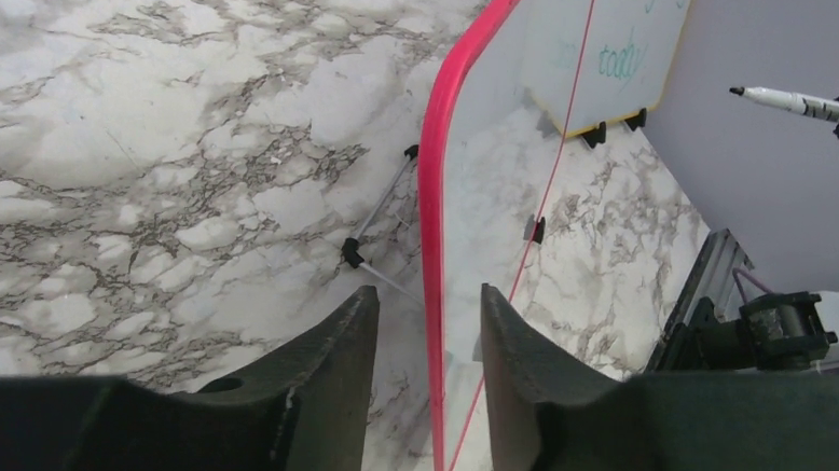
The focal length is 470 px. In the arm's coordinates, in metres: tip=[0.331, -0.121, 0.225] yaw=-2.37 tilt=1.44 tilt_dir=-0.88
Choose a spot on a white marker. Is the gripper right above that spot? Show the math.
White marker: pixel (813, 107)
Going straight down, the gripper lands at: (258, 407)
Error right in the image: about 0.181 m
Error up in the image: about 0.120 m
Image right, in the arm's axes = (cos(yaw), sin(yaw)) = (cos(-2.37), sin(-2.37)) = (-0.717, -0.697)
Image up, in the arm's axes = (-sin(yaw), cos(yaw)) = (0.697, -0.717)
Move = error right * image right + error up * image up = 0.181 * (-0.717, -0.697) + 0.120 * (0.697, -0.717) = (-0.046, -0.212) m
Target = tip + move = (0.331, -0.121) + (-0.046, -0.212) = (0.285, -0.333) m
Length of the move = sqrt((-0.046)^2 + (-0.212)^2) = 0.217 m
Lined up (within 0.02 m)? 0.217 >= 0.02, so no
